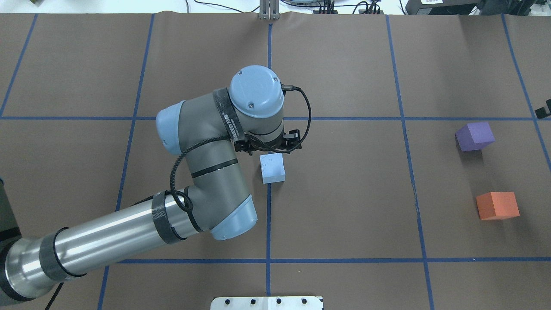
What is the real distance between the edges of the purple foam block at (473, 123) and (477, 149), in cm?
7.4
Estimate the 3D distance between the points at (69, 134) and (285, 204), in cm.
65.5
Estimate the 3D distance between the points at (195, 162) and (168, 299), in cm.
45.9
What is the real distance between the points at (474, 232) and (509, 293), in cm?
15.5
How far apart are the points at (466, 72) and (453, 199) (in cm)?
42.9
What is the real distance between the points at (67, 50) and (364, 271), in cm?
111.7
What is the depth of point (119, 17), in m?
1.031
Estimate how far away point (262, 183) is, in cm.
82.7
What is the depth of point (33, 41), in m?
0.985
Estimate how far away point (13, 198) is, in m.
0.796
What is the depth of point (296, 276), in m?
0.747
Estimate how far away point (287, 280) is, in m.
0.740
